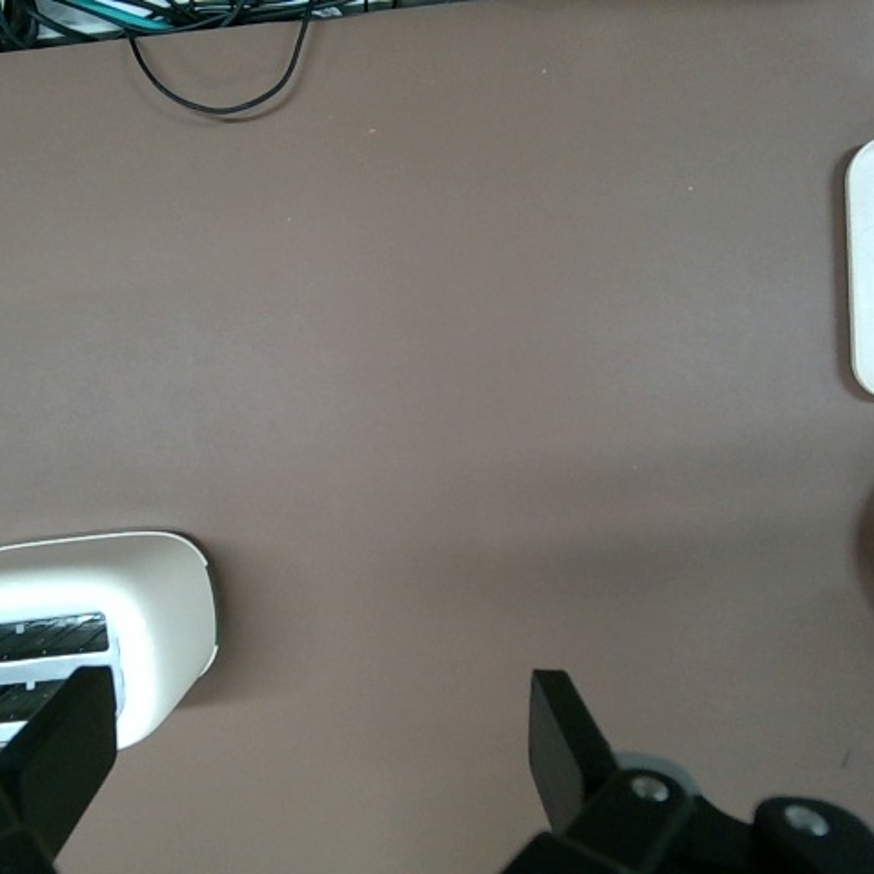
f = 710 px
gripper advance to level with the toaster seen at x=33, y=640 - 13.6 inches
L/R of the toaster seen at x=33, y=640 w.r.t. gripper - left
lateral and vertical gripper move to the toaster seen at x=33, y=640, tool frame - left 9.3 inches; down 4.4 inches
